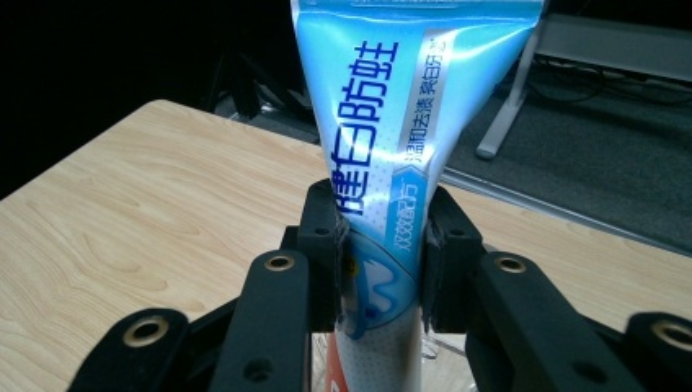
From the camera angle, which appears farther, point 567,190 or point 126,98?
point 567,190

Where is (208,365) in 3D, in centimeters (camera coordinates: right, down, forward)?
(-2.4, 3.0, 6.3)

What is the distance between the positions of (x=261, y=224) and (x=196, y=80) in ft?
3.746

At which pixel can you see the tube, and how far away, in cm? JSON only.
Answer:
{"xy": [392, 123], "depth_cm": 8.4}

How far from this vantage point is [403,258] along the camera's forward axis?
0.086 meters

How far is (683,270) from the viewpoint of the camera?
305 millimetres

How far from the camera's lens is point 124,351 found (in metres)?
0.054

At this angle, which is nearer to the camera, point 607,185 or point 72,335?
point 72,335

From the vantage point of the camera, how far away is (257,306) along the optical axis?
0.198 feet

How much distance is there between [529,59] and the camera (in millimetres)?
1305

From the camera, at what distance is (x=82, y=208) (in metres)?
0.419

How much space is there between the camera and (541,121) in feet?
4.650

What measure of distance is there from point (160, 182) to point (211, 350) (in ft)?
1.401

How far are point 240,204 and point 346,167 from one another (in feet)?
1.105

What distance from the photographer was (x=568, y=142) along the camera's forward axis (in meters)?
1.325

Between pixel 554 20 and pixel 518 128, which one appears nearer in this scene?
pixel 554 20

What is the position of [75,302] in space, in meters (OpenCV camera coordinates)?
(-0.256, 0.101, 0.335)

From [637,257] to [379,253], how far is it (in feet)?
1.137
